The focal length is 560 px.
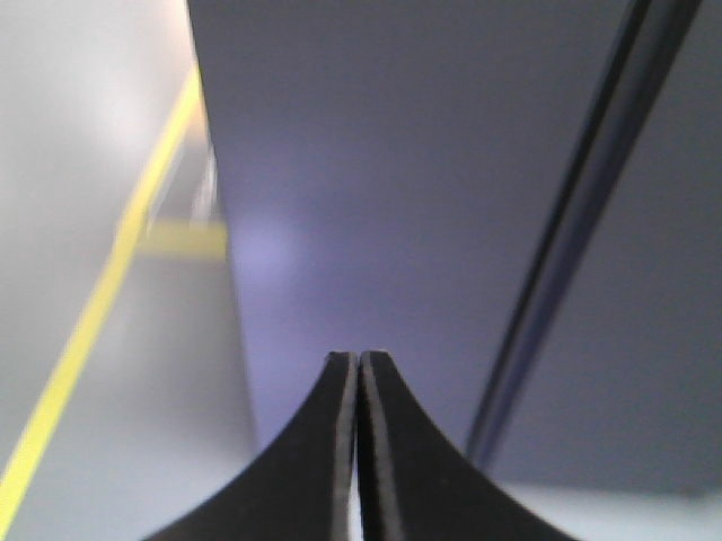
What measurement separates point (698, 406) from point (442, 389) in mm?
386

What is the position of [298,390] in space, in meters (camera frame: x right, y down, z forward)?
(-0.098, 0.221, 0.890)

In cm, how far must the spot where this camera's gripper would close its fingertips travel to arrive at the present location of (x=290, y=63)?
43.8

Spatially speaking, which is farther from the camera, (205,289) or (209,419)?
(205,289)

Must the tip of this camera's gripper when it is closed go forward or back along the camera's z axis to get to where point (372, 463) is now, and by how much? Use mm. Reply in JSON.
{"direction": "back", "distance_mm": 36}

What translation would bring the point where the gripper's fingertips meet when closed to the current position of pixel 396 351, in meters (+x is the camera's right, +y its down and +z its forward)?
(0.053, 0.114, 0.691)

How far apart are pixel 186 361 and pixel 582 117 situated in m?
1.017

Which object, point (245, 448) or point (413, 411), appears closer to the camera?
point (413, 411)

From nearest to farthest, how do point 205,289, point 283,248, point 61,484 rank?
point 283,248
point 61,484
point 205,289

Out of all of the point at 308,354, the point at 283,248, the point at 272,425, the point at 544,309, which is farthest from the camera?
the point at 272,425

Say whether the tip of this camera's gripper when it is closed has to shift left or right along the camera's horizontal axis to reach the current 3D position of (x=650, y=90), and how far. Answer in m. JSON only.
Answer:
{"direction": "right", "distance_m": 0.263}

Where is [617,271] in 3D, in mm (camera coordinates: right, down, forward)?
(304, 22, 663)

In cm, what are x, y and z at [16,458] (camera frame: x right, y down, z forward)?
(-67.3, 40.5, 110.3)

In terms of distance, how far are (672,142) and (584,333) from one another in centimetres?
30.1

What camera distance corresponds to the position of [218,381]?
1.236 meters

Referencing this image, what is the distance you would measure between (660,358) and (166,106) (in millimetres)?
1719

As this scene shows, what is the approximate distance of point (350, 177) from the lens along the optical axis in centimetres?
59.4

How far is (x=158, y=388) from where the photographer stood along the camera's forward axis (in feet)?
4.009

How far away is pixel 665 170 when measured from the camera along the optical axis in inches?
22.03

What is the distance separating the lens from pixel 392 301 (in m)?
0.735

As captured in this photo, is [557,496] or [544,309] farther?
[557,496]

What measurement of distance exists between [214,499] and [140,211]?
164.7 cm

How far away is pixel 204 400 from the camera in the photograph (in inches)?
47.50

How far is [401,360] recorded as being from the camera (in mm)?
827

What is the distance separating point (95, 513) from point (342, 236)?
2.546ft

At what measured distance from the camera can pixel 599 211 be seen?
607mm

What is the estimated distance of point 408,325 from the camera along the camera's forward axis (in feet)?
2.526
